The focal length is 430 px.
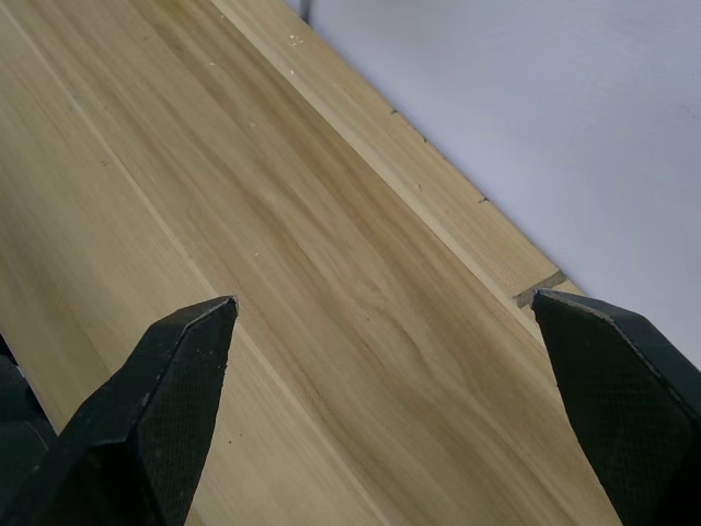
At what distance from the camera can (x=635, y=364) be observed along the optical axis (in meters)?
0.067

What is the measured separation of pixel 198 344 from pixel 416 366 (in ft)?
0.658

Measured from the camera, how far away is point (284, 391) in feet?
0.806

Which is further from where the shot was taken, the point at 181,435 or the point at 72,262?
the point at 72,262

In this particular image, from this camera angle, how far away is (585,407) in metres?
0.080

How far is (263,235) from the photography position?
0.944ft

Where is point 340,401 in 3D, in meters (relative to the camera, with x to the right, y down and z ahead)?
(-0.007, 0.080, 0.248)

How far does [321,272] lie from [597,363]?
0.213 metres

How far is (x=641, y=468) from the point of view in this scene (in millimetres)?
64

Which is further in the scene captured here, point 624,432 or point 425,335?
point 425,335

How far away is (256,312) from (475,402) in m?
0.142

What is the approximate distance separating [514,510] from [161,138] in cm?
33.0

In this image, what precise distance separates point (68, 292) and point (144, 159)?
0.106 meters

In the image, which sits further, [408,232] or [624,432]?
[408,232]

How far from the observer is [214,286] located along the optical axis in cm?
26.6

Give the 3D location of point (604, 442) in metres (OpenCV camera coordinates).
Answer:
(0.044, 0.031, 0.074)

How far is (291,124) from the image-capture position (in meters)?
0.337

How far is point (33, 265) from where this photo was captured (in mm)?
255

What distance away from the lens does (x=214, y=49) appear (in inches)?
14.19

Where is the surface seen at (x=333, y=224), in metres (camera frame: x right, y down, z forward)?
(-0.013, -0.027, 0.300)

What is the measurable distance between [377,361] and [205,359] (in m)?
0.188
